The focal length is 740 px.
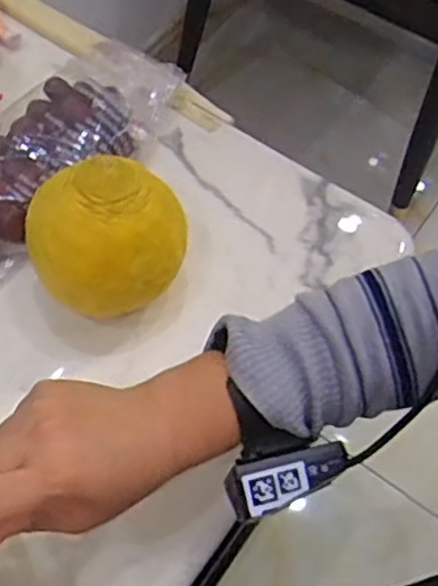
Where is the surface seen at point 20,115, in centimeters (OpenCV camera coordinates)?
(-16.8, -14.9, 61.2)

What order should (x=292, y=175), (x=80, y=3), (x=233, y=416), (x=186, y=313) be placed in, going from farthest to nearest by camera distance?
1. (x=80, y=3)
2. (x=292, y=175)
3. (x=186, y=313)
4. (x=233, y=416)

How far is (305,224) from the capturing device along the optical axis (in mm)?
618

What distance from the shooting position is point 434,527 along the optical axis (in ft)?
3.19

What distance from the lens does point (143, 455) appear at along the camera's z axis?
392 millimetres

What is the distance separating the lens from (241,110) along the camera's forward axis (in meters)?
1.29

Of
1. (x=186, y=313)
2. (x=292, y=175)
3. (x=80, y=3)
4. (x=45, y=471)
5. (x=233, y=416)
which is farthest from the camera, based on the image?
(x=80, y=3)

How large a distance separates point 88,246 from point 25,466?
0.17 metres

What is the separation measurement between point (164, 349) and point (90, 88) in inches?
9.05

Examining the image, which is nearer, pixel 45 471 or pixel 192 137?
pixel 45 471

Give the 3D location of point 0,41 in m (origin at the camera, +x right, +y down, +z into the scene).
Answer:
(-0.209, -0.239, 0.691)

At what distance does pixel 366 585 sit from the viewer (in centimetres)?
92.1

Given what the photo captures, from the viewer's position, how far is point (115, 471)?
1.251 feet

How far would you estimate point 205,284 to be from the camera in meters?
0.59

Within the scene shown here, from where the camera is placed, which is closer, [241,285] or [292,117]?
[241,285]

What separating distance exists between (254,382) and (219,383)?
0.02 meters

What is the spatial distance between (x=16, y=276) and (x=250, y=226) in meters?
0.19

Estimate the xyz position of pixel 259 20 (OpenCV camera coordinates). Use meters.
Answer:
(0.074, -0.521, 1.420)

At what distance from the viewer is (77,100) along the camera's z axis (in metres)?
0.60

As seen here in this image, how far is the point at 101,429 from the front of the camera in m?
0.39

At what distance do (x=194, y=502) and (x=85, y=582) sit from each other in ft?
0.29

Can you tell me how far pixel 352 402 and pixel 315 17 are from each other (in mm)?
1123
